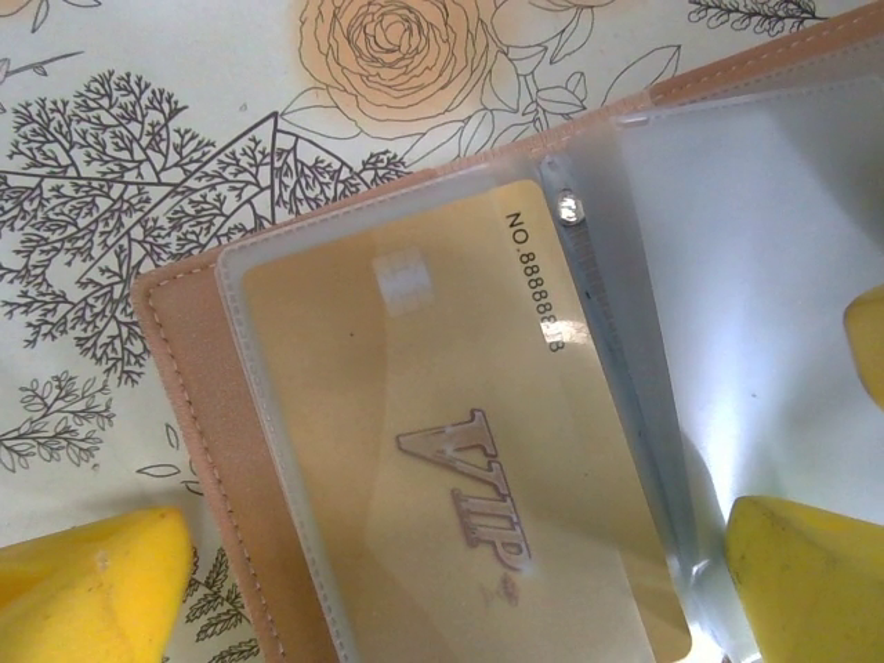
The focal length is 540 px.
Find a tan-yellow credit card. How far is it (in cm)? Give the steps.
Location: (477, 510)
Opposite edges: (300, 515), (617, 414)
Size in the image = sqrt((617 - 300)^2 + (515 - 414)^2) = 333 px
Actual size: about 5.7 cm
Distance = focal length * actual size / size in the image = 540 * 5.7 / 333 = 9.2 cm
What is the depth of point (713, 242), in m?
0.093
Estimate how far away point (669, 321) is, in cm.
9.4
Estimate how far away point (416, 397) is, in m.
0.092
